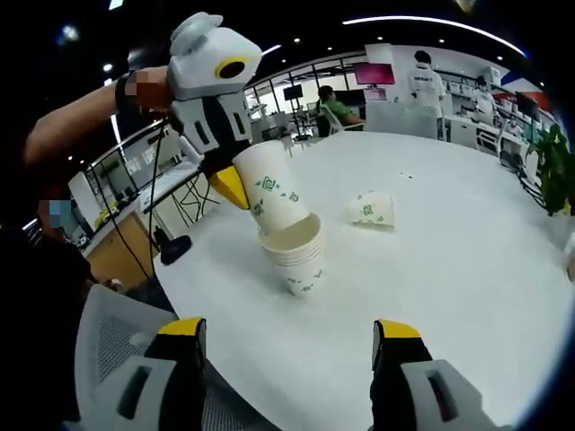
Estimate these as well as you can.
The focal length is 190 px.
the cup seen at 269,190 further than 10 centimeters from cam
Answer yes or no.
Yes.
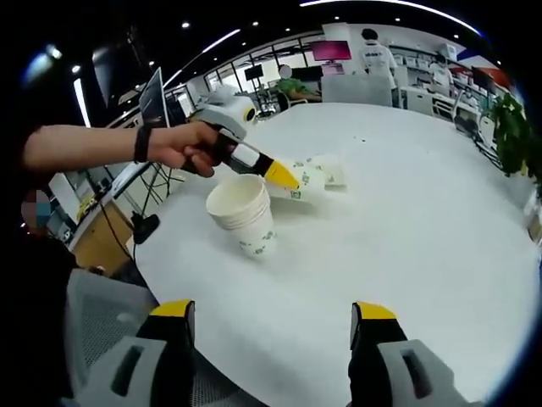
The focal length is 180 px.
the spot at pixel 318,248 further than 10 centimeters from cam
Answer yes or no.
Yes.
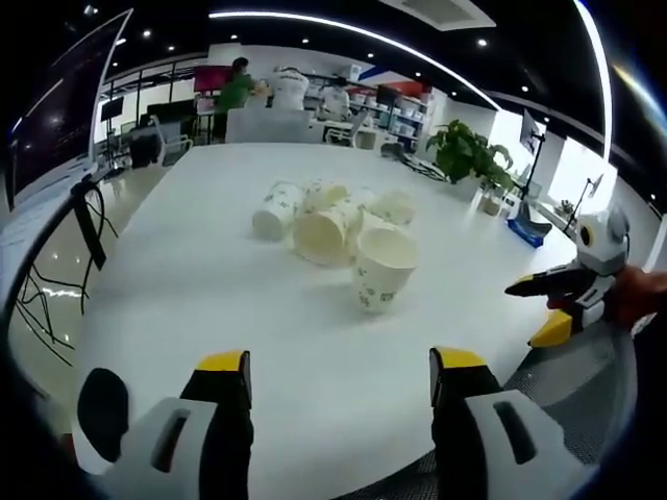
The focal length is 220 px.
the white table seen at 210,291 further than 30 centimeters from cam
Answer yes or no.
No.
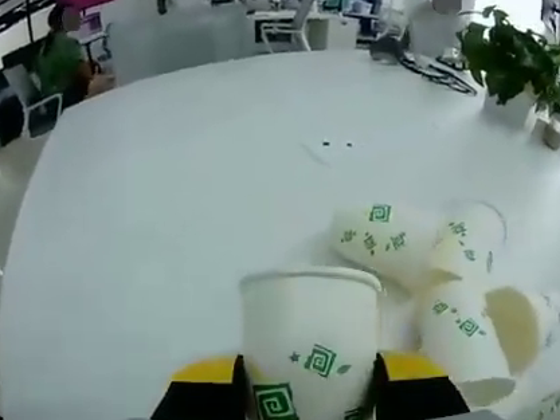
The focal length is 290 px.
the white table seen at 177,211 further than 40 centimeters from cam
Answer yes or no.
No.
